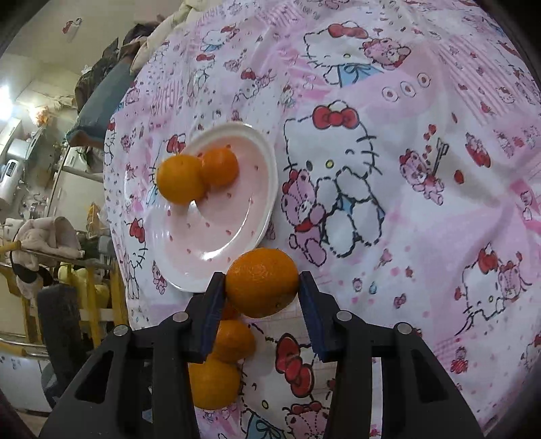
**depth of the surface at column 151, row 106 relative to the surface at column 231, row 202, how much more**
approximately 0.160 m

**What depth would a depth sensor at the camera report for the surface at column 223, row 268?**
approximately 0.199 m

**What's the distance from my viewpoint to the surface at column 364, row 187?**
approximately 0.140 m

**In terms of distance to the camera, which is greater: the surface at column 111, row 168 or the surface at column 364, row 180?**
the surface at column 111, row 168

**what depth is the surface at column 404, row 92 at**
approximately 0.125 m

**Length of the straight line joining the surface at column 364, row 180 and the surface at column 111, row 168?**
approximately 0.532 m

